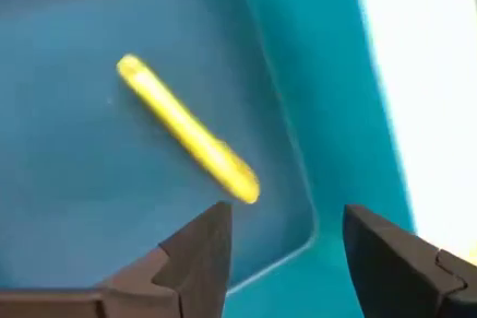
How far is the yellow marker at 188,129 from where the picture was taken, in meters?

0.155

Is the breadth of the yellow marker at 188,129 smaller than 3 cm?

Yes.

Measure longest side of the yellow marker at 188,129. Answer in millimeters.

89

